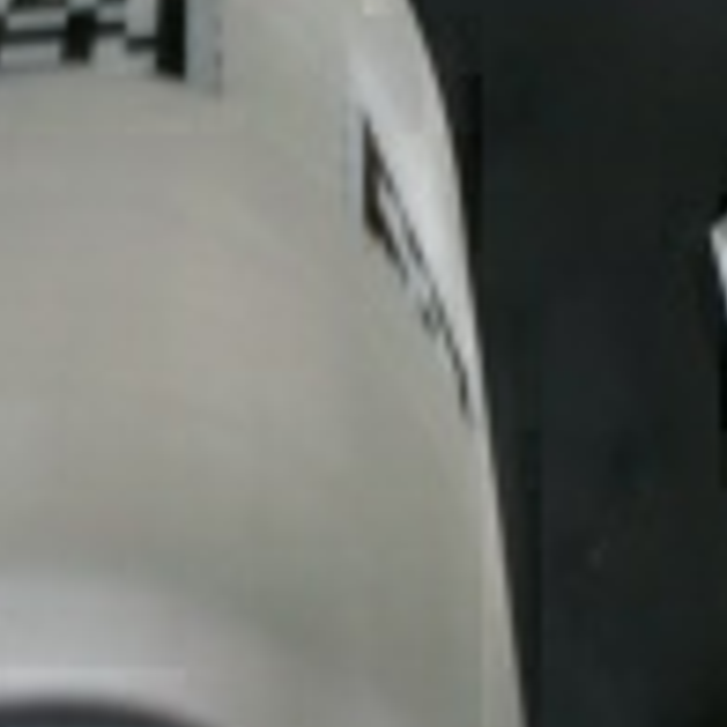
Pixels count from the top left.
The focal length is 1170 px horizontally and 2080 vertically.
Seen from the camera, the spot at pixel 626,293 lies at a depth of 11.0 inches.
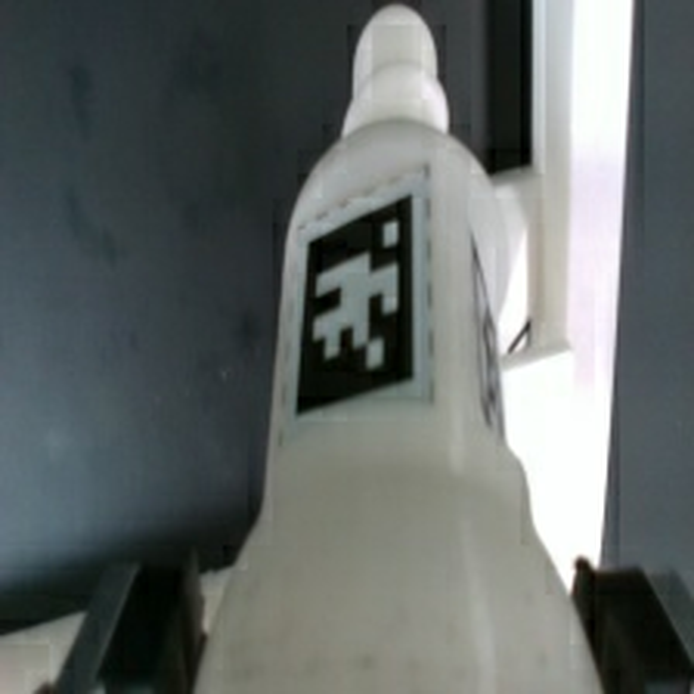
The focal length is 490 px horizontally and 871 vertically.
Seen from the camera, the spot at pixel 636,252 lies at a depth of 8.4 inches.
